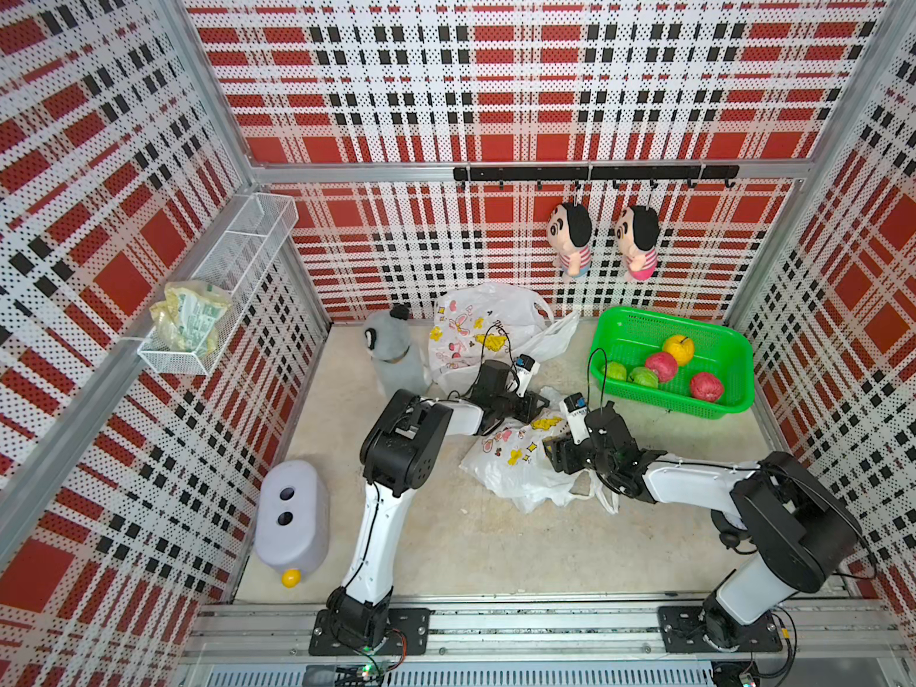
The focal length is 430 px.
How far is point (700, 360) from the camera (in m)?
1.136
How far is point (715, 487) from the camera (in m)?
0.537
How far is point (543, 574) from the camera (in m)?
0.811
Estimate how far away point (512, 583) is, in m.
0.804
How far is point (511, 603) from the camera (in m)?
0.796
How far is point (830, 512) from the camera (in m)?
0.481
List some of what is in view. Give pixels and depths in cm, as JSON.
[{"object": "pink-dressed hanging doll", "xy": [637, 230], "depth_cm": 94.0}, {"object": "black hook rail", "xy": [689, 175], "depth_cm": 89.5}, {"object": "blue-dressed hanging doll", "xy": [570, 226], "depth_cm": 92.5}]
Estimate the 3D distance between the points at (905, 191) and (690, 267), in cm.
46.1
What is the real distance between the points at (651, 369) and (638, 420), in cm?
13.0
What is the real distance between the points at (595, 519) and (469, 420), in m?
0.340
